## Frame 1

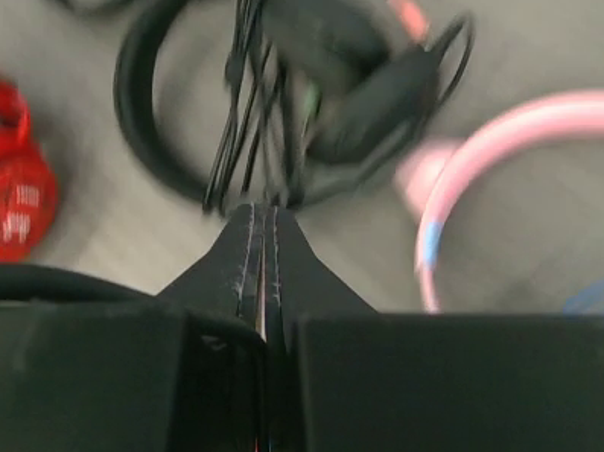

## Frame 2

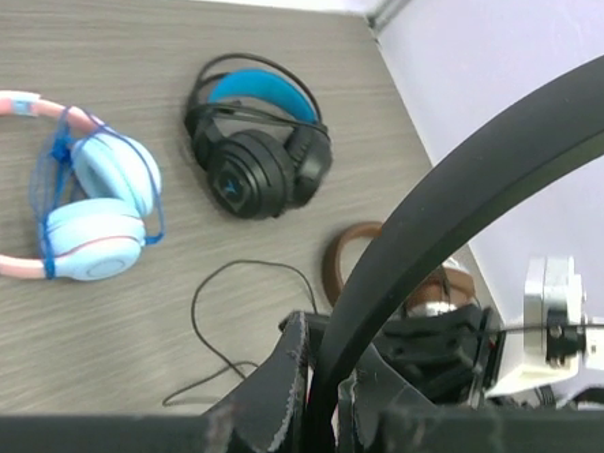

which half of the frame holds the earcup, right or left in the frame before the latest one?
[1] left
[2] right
2
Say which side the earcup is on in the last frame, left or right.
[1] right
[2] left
2
